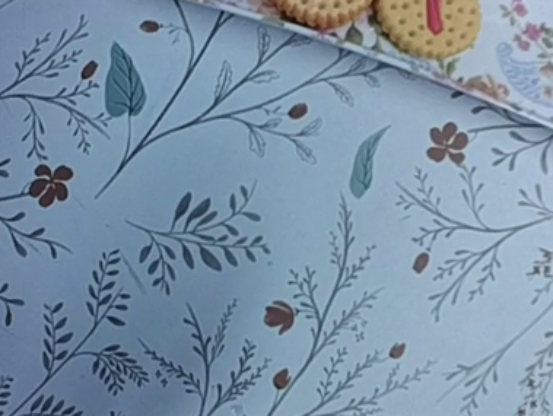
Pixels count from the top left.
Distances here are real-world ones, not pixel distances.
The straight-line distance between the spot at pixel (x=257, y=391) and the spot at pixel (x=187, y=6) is 15.9 cm.
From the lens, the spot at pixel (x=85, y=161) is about 18.7 cm away.
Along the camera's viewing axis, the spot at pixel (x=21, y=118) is 18.6 cm out.
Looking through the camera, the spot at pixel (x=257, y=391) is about 18.5 cm away.
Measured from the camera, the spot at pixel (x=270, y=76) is 19.5 cm away.
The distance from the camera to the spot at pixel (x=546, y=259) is 19.8 cm.
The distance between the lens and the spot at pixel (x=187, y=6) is 19.5 cm.
